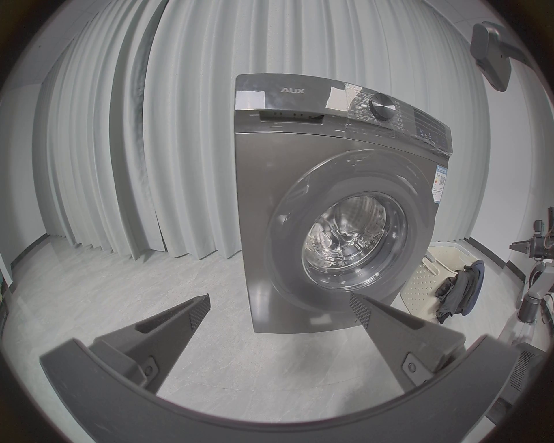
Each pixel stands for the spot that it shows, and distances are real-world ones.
The Euclidean distance from point 389,183 to point 180,196 measures 0.97 meters.
From the lens, point 368,130 is about 0.24 meters away.
Point 380,248 is at a depth of 0.43 meters.
Judging by eye, point 209,341 is 0.49 meters from the camera.
The camera depth at point 389,183 is 0.27 meters.
Point 246,163 appears at a camera distance of 0.28 meters.
